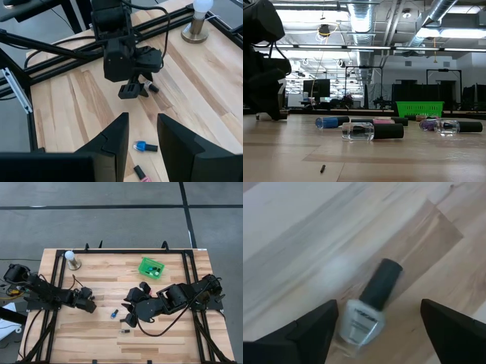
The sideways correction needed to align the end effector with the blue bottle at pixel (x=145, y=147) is 3.4 cm right.
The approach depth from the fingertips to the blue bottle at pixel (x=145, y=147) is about 24.7 cm.
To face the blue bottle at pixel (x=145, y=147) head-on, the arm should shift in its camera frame down.
